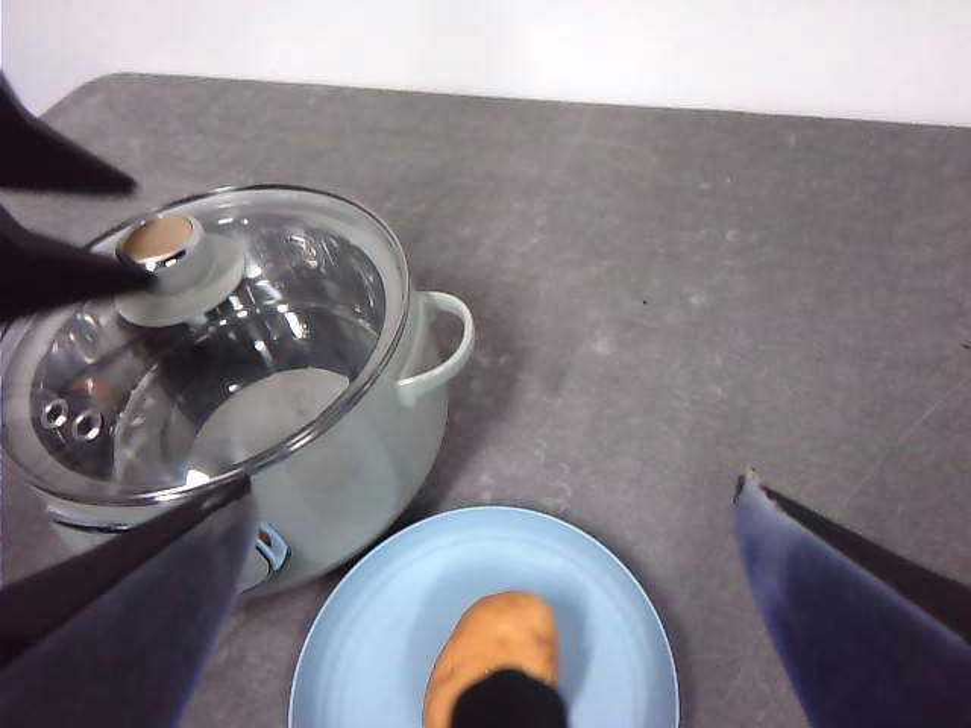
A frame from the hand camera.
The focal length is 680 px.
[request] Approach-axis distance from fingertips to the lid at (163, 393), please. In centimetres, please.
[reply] About 31.9cm.
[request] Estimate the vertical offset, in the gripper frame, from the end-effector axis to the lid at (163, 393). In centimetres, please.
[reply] 11.9cm down.
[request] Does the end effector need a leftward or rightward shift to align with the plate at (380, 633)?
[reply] Left.
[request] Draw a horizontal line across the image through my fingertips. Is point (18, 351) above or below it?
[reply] Above.
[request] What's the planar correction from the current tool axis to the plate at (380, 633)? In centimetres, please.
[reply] 6.7cm left, 21.7cm down.
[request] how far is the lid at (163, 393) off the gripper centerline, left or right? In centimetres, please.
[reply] 23.0cm left.
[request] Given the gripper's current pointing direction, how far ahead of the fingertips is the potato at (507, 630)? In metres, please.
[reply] About 0.151m.
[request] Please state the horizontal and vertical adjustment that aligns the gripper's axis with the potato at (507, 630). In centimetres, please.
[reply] 0.5cm right, 17.3cm down.
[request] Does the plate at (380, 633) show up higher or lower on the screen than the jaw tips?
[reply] Lower.
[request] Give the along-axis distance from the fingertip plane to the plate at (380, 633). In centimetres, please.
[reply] About 19.8cm.
